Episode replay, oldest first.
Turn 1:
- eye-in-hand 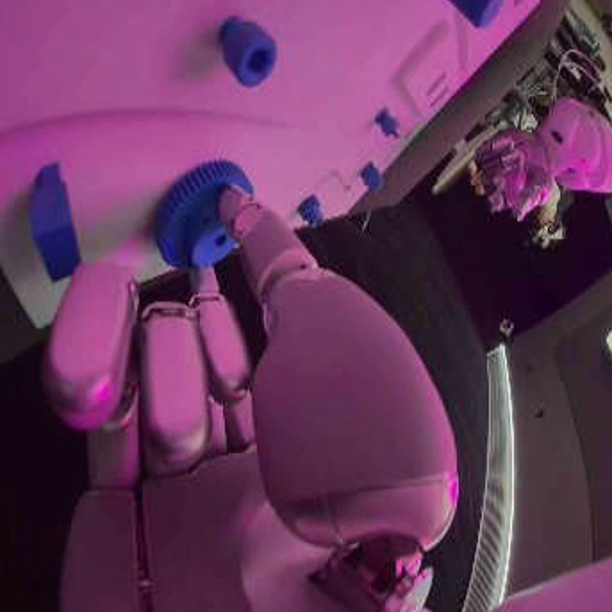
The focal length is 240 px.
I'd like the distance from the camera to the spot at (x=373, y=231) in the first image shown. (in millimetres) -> 1304
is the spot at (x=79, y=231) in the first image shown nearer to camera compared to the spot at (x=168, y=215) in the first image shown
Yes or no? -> yes
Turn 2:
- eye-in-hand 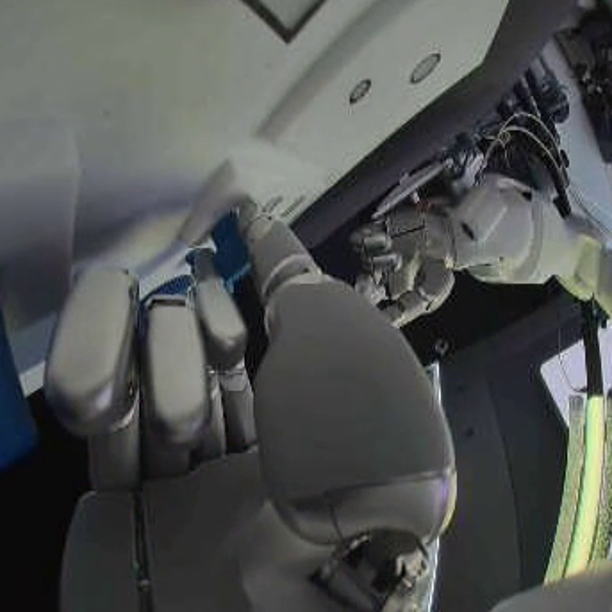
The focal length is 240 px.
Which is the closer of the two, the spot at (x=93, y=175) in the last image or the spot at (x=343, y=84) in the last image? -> spot at (x=93, y=175) in the last image
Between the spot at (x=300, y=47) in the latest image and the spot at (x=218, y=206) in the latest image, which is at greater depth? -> spot at (x=218, y=206) in the latest image
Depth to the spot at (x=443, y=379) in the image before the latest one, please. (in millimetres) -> 1256
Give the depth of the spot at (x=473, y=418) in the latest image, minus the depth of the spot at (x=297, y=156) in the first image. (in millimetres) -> 1660
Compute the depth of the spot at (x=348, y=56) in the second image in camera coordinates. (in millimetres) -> 72
